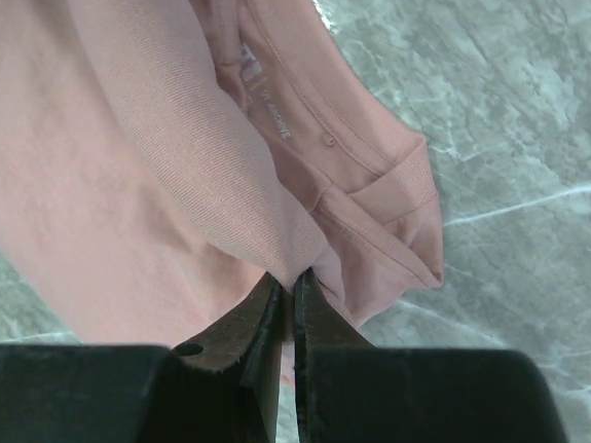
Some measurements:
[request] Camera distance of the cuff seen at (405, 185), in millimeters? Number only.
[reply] 196
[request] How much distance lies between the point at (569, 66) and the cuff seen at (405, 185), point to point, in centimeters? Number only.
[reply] 9.0
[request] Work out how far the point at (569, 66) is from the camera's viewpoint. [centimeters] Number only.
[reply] 17.8
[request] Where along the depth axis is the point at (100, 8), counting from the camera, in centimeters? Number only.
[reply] 11.8
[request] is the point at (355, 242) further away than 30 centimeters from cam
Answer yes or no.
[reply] No
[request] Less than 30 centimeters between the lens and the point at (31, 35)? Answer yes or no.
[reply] Yes
